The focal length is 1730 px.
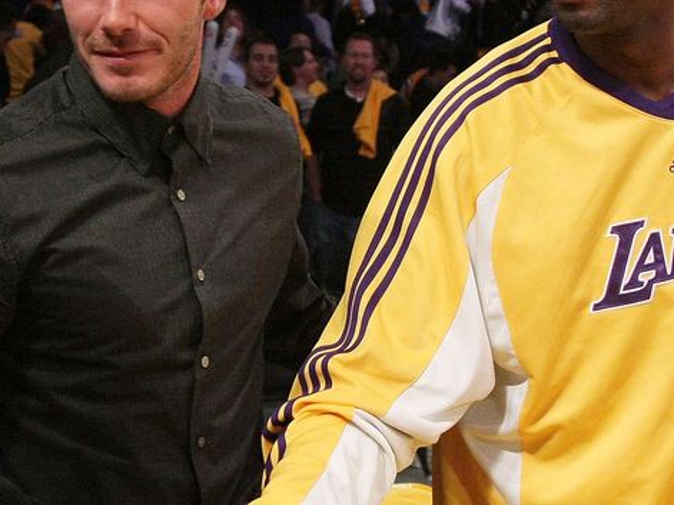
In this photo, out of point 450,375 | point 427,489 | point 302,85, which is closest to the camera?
point 450,375

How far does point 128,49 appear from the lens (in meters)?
2.55

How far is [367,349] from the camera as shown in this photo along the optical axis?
2.35 m

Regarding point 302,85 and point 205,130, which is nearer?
point 205,130

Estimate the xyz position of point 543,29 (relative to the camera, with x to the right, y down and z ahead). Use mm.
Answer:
(304, -330, 2563)

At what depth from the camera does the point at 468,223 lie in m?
2.37

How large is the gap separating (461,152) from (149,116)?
1.75 ft

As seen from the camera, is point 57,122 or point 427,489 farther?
point 427,489

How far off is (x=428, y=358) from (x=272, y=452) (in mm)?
250

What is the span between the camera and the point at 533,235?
92.4 inches

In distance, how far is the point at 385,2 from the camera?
17.2 m

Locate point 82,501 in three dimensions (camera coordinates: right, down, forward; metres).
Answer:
(-0.38, 0.37, 2.56)

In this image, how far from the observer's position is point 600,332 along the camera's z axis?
2352 millimetres

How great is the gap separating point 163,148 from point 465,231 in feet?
1.83

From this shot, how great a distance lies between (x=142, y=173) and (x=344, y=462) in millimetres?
625

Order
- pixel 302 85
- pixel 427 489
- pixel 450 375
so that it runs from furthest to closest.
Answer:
pixel 302 85 > pixel 427 489 > pixel 450 375

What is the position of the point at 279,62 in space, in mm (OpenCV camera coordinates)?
(-361, -1200, 10885)

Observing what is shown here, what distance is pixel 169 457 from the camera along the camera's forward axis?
8.52ft

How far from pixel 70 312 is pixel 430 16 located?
15.0 meters

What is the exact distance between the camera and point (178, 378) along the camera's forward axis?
259 cm

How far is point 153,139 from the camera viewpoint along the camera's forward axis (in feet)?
8.72

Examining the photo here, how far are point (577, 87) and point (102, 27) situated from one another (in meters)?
0.70

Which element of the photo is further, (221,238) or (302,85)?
(302,85)
